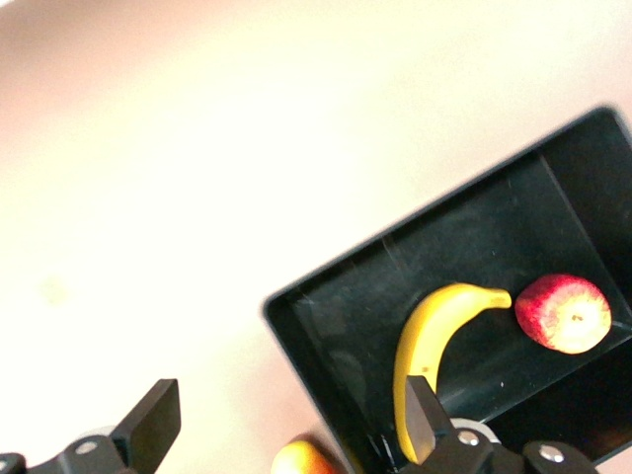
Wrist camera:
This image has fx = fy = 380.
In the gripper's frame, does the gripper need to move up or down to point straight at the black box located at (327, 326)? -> down
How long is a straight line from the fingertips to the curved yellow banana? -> 22.3 centimeters
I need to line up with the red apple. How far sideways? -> right: 22.3 centimeters
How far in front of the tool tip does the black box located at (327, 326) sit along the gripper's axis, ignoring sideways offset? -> 22.6 centimeters
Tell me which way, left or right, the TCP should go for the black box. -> right
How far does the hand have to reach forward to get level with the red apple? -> 16.7 centimeters
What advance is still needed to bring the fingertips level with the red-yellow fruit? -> 17.8 centimeters
